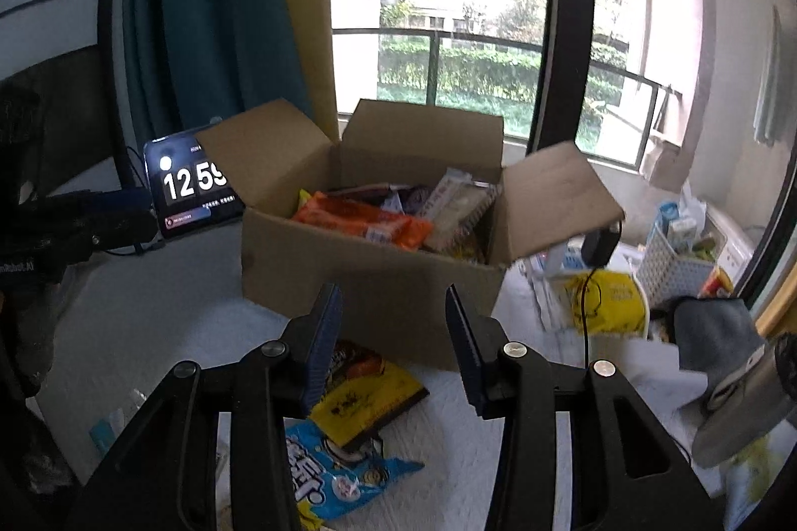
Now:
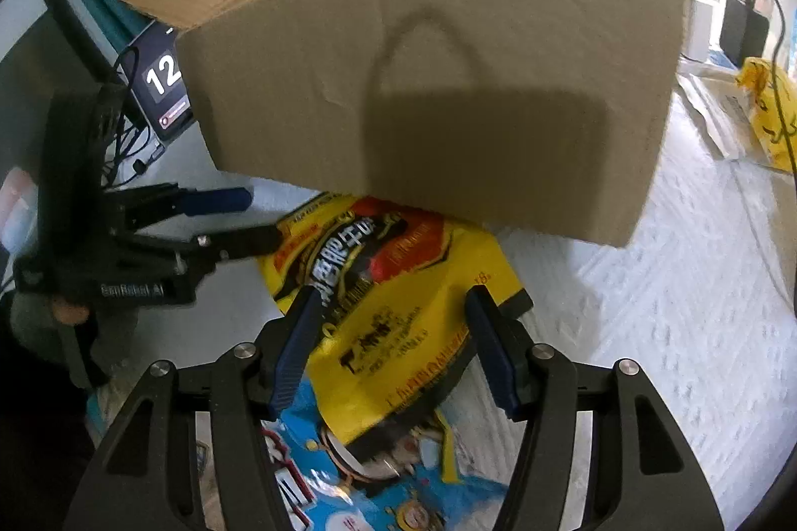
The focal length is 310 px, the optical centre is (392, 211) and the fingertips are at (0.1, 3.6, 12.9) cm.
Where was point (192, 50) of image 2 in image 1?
[250, 227]
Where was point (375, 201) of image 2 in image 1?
[346, 341]
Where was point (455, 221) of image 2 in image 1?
[386, 359]
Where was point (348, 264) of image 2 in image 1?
[335, 370]
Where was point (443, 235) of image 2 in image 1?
[382, 362]
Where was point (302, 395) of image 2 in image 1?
[310, 427]
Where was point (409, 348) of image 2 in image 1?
[368, 406]
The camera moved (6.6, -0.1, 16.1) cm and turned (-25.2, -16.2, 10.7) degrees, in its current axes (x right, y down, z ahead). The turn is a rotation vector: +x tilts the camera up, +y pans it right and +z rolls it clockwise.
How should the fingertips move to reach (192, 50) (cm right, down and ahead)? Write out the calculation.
Match in image 1: (250, 227)
Lens distortion: too large to triangulate
Estimated depth ≈ 13.9 cm
Right of the camera ≈ -12.0 cm
Down from the camera ≈ -9.7 cm
Offset = (right, down, depth) - fingertips = (-12.0, -9.7, 13.9) - (0.1, 3.6, 12.9) = (-12.1, -13.3, 1.0) cm
Would closing now pinch that exact spot? no
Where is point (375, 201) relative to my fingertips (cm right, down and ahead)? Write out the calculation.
Match in image 1: (346, 341)
Lens distortion: small
Without the rotation = (346, 341) rotated by (25.2, 16.2, -10.7) degrees = (446, 196)
Parallax in x = 446 - 375 = 71 px
Pixels from centre = 446 - 392 = 54 px
Depth = (focal length * move right - pixels from centre * move ahead) / parallax = (310 * 6.6 - 54 * 16.1) / 71 = (2046 - 869.4) / 71 = 1176.6 / 71 = 16.6 cm
Right of the camera = (x - centre x) * depth / focal length = (375 - 392) * 16.6 / 310 = -0.9 cm
Down from the camera = (y - centre y) * depth / focal length = (201 - 211) * 16.6 / 310 = -0.5 cm
Offset = (right, down, depth) - fingertips = (-0.9, -0.5, 16.6) - (0.1, 3.6, 12.9) = (-1.0, -4.1, 3.7) cm
Would closing now pinch that exact spot? no
